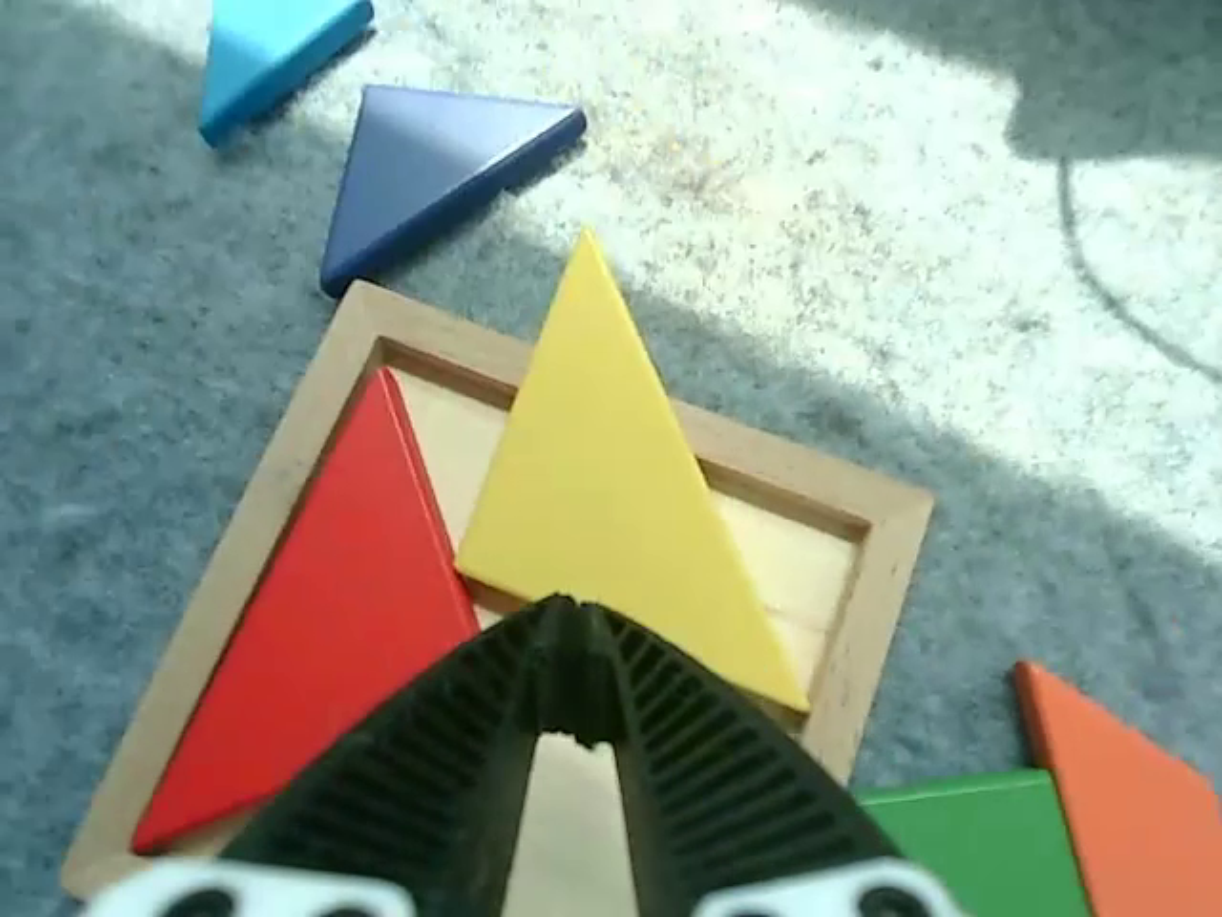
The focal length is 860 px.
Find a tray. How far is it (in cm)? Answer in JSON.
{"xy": [869, 612], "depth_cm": 15.7}
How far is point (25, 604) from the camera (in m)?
0.168
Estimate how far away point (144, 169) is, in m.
0.192
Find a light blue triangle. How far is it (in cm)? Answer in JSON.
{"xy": [270, 46], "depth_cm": 18.7}
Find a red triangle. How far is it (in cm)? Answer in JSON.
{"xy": [316, 652], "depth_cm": 15.6}
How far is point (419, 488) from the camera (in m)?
0.164
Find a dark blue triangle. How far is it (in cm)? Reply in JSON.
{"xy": [430, 172], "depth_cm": 17.9}
